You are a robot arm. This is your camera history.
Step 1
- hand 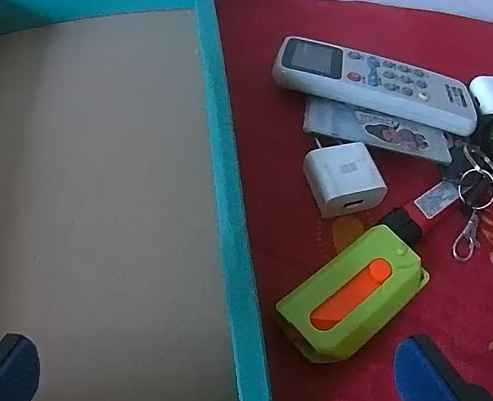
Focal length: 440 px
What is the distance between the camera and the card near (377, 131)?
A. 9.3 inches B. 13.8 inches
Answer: A
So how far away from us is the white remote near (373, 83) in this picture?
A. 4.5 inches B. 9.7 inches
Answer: B
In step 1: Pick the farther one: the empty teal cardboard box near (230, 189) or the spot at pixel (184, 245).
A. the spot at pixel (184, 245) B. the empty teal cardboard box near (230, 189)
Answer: A
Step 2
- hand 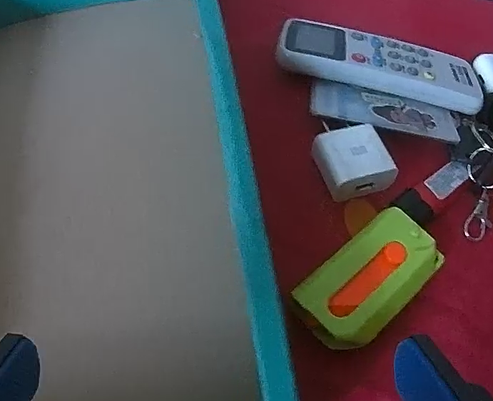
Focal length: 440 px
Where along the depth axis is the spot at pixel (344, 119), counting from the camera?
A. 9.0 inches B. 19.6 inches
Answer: A
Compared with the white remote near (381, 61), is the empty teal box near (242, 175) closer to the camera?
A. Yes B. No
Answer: A
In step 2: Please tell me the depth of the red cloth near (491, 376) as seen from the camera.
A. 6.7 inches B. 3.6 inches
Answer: A
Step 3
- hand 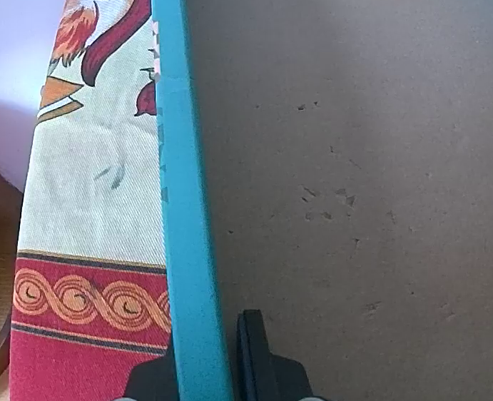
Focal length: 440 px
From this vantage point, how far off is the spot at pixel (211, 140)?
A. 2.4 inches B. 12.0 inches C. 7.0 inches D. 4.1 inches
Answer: C
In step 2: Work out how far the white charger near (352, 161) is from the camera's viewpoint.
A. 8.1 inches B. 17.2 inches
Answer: A
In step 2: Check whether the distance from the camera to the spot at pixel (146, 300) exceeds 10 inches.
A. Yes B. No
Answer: B
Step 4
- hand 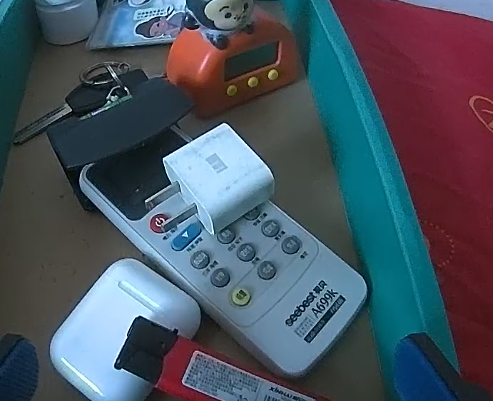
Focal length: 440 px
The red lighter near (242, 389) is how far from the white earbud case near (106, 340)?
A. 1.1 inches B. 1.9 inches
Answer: B
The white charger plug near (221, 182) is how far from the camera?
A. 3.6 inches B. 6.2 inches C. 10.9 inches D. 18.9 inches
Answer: B
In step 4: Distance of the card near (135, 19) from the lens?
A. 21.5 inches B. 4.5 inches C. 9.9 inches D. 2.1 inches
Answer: C
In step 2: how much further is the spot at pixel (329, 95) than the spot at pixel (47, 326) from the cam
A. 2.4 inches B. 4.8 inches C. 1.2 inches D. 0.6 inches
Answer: A
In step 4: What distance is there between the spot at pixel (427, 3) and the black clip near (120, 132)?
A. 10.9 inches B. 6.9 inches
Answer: A
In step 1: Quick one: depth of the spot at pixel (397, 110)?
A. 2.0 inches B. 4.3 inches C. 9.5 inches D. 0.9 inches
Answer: C
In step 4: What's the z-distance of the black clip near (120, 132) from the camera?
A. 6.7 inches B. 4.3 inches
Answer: A
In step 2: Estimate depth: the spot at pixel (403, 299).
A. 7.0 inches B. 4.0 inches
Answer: A
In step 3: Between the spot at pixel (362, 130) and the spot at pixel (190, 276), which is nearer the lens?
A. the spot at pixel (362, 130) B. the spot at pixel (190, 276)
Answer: B
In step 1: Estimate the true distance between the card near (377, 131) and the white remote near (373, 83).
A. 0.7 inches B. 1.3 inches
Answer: B
